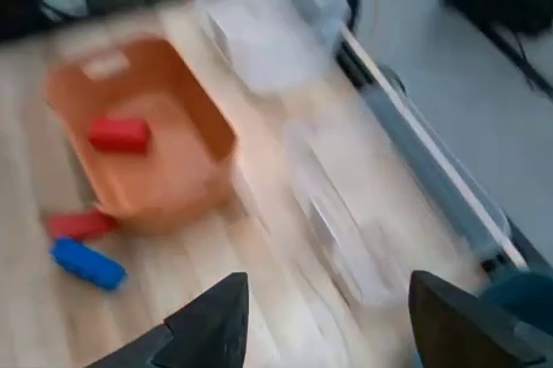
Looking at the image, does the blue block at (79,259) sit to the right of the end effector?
no
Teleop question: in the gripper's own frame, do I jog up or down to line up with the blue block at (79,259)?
down
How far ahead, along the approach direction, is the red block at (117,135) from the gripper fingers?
roughly 337 millimetres
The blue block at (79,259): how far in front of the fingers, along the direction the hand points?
roughly 235 millimetres
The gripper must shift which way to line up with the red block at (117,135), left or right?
left
